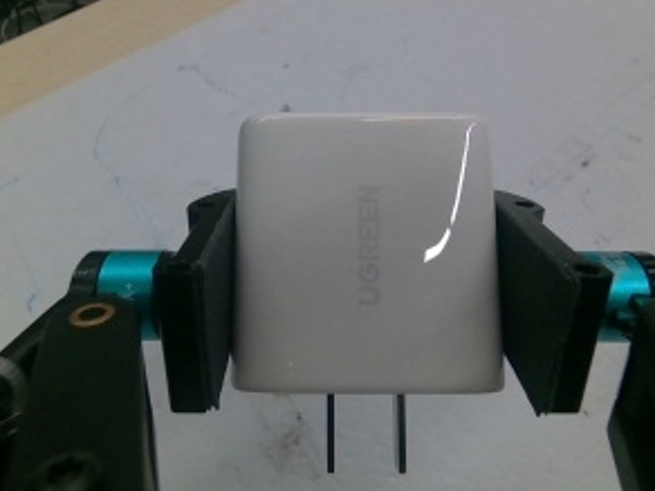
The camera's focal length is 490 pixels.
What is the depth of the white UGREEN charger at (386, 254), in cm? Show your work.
Physical size ≈ 4.8 cm
Edges: (238, 254), (494, 254)
Size in pixels = 494 - 238 = 256 px
Depth = focal length × physical size / size in pixels = 490 × 4.8 / 256 = 9.2 cm
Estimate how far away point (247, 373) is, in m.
0.090
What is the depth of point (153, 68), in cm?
27.8
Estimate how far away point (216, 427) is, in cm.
18.1
